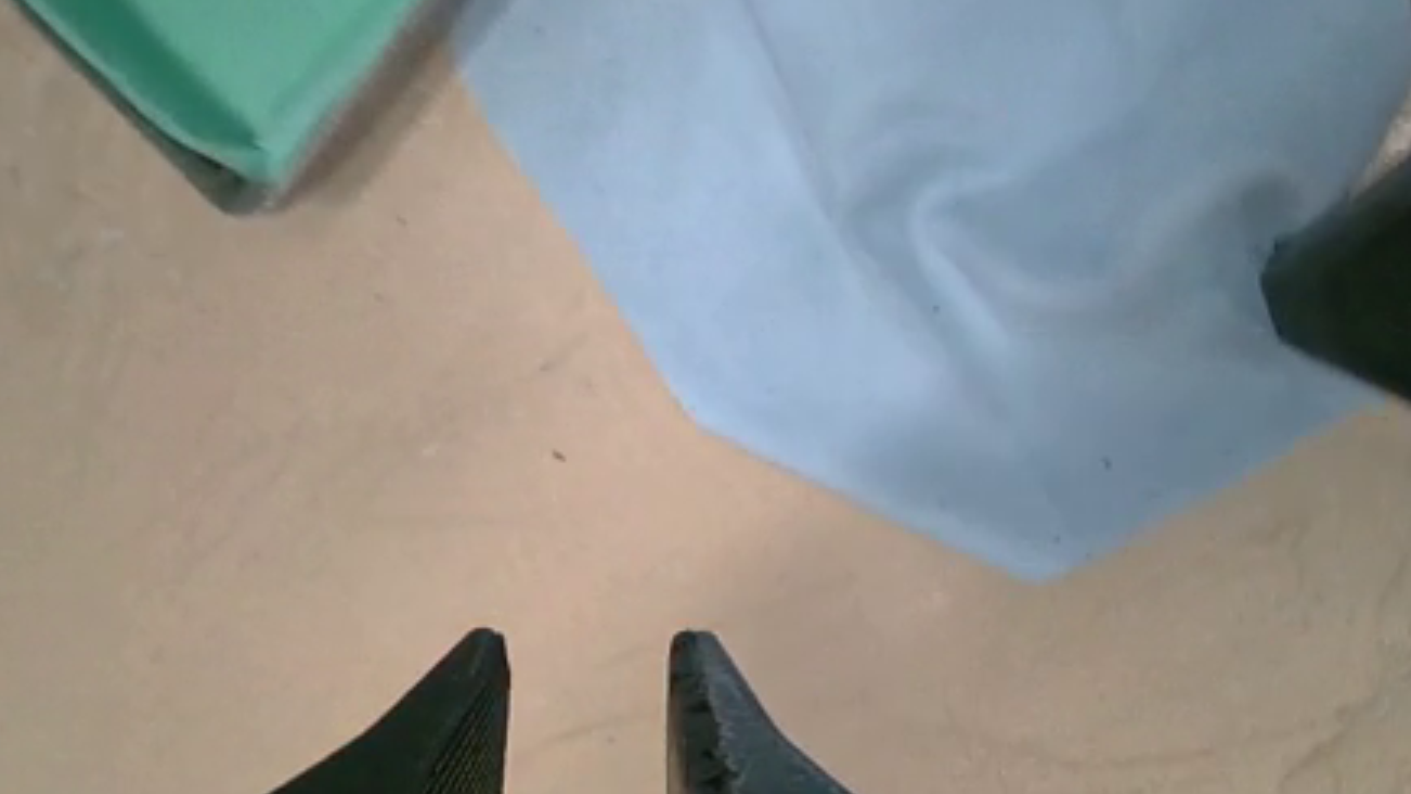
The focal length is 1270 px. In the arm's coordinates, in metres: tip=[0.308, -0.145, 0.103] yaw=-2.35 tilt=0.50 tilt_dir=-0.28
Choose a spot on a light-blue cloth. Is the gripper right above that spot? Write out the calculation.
Light-blue cloth: pixel (928, 92)
Going straight down, the gripper lands at: (735, 400)
Gap right in the image ≈ 0.030 m
Gap up in the image ≈ 0.055 m
Image right, in the arm's axes = (cos(yaw), sin(yaw)) = (cos(-2.35), sin(-2.35)) = (-0.703, -0.711)
Image up, in the arm's axes = (-sin(yaw), cos(yaw)) = (0.711, -0.703)
Move = gap right · image right + gap up · image up = 0.030 · (-0.703, -0.711) + 0.055 · (0.711, -0.703) = (0.018, -0.060) m
New position = tip + move = (0.308, -0.145) + (0.018, -0.060) = (0.326, -0.205) m
Length of the move = √(0.018² + (-0.060)²) = 0.063 m
Lined up (within 0.02 m)? 0.063 ≥ 0.02, so no
